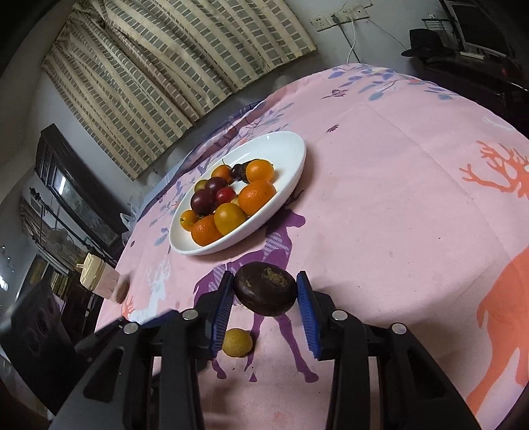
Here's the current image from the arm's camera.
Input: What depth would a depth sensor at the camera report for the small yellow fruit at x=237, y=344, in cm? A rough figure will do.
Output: 14
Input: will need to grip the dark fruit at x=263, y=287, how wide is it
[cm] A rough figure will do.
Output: 4
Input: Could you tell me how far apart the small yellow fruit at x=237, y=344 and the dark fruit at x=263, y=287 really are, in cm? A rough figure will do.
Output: 7
